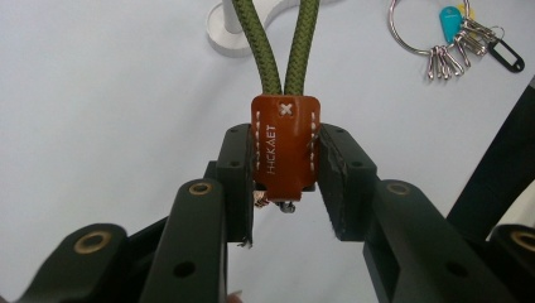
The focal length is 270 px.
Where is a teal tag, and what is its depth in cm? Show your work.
Position in the image: (451, 14)
Edge pixels: (442, 26), (461, 21)
Span in pixels = sqrt((461 - 442)**2 + (26 - 21)**2) = 20 px
Physical span ~ 2.1 cm
Distance = focal length * physical span / span in pixels = 270 * 2.1 / 20 = 28.4 cm
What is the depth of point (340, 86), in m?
0.283
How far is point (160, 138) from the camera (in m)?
0.258
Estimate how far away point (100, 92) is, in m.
0.261
